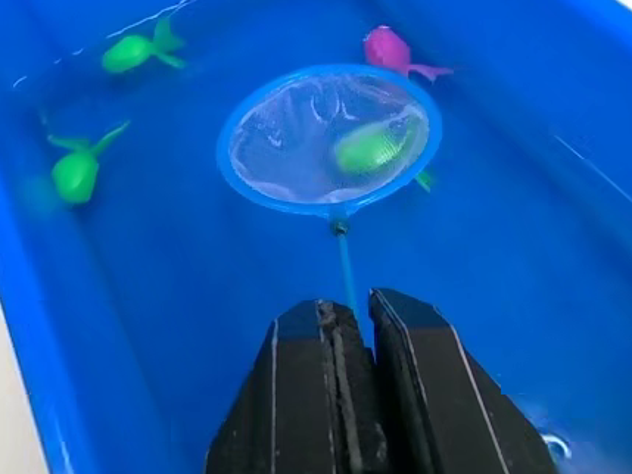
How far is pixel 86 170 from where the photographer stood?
23.7cm

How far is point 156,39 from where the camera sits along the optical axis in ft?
0.893

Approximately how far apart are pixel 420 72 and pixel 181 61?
110 millimetres

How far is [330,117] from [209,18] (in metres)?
0.111

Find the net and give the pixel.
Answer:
(327, 137)

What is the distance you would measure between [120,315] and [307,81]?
10.8 centimetres

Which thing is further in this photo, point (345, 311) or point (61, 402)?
point (61, 402)

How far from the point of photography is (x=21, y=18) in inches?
9.68

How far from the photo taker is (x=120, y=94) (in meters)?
0.269

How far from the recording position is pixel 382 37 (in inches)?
9.73

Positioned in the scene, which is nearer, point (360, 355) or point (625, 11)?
point (360, 355)

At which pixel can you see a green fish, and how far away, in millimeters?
(367, 146), 194 millimeters

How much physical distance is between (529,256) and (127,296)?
14.4 cm

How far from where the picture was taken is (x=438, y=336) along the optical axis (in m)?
0.072

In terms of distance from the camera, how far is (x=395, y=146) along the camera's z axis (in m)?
0.190

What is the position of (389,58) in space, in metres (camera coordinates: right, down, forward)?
(0.030, -0.074, 0.244)

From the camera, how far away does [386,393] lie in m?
0.069

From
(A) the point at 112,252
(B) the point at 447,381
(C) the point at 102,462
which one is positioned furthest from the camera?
(A) the point at 112,252

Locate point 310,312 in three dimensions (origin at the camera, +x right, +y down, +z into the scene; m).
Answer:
(-0.001, 0.011, 0.081)
